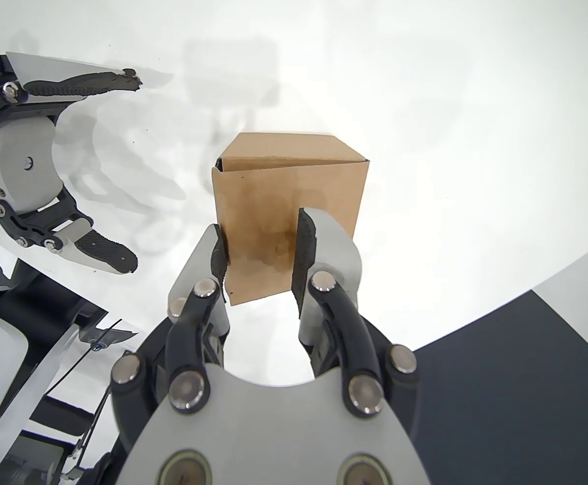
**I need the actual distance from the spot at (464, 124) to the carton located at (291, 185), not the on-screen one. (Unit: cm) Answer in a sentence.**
The straight-line distance between the spot at (464, 124) and the carton located at (291, 185) is 18.2 cm.

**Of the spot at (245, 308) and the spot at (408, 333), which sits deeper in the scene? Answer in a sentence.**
Of the spot at (245, 308) and the spot at (408, 333), the one sitting further away is the spot at (408, 333).

